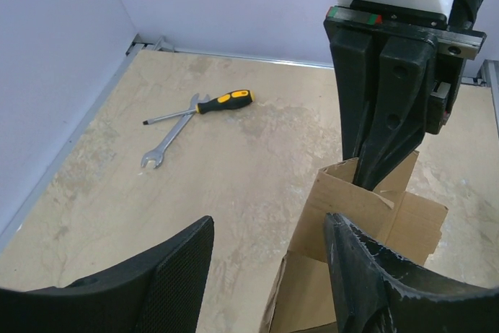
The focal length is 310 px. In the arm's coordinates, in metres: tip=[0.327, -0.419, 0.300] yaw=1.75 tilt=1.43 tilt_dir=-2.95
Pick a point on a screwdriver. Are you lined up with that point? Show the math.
Screwdriver: pixel (239, 98)
Spot straight below the gripper: (302, 313)
Offset right in the picture ≈ -0.099 m
Offset up in the picture ≈ 0.337 m
Picture right, in the arm's axes = (cos(yaw), sin(yaw)) = (cos(1.75), sin(1.75)) = (-0.178, 0.984)
Picture up, in the arm's axes = (-sin(yaw), cos(yaw)) = (-0.984, -0.178)
Move = offset right × picture right + offset up × picture up = -0.099 × (-0.178, 0.984) + 0.337 × (-0.984, -0.178) = (-0.314, -0.157) m
Goal = tip + move = (0.327, -0.419) + (-0.314, -0.157) = (0.013, -0.576) m
Length of the move = √((-0.314)² + (-0.157)²) = 0.351 m
Lined up (within 0.02 m)? 0.351 ≥ 0.02, so no
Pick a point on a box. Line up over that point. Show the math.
Box: pixel (401, 217)
Spot straight below the gripper: (302, 313)
Offset right in the picture ≈ 0.118 m
Offset up in the picture ≈ 0.085 m
Picture right, in the arm's axes = (cos(yaw), sin(yaw)) = (cos(1.75), sin(1.75)) = (-0.178, 0.984)
Picture up, in the arm's axes = (-sin(yaw), cos(yaw)) = (-0.984, -0.178)
Move = offset right × picture right + offset up × picture up = 0.118 × (-0.178, 0.984) + 0.085 × (-0.984, -0.178) = (-0.105, 0.101) m
Goal = tip + move = (0.327, -0.419) + (-0.105, 0.101) = (0.222, -0.318) m
Length of the move = √((-0.105)² + 0.101²) = 0.146 m
Lined up before the move (within 0.02 m)? 0.146 ≥ 0.02, so no
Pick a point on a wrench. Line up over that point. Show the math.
Wrench: pixel (154, 154)
Spot straight below the gripper: (302, 313)
Offset right in the picture ≈ -0.237 m
Offset up in the picture ≈ 0.239 m
Picture right, in the arm's axes = (cos(yaw), sin(yaw)) = (cos(1.75), sin(1.75)) = (-0.178, 0.984)
Picture up, in the arm's axes = (-sin(yaw), cos(yaw)) = (-0.984, -0.178)
Move = offset right × picture right + offset up × picture up = -0.237 × (-0.178, 0.984) + 0.239 × (-0.984, -0.178) = (-0.193, -0.276) m
Goal = tip + move = (0.327, -0.419) + (-0.193, -0.276) = (0.134, -0.695) m
Length of the move = √((-0.193)² + (-0.276)²) = 0.337 m
Lined up before the move (within 0.02 m)? 0.337 ≥ 0.02, so no
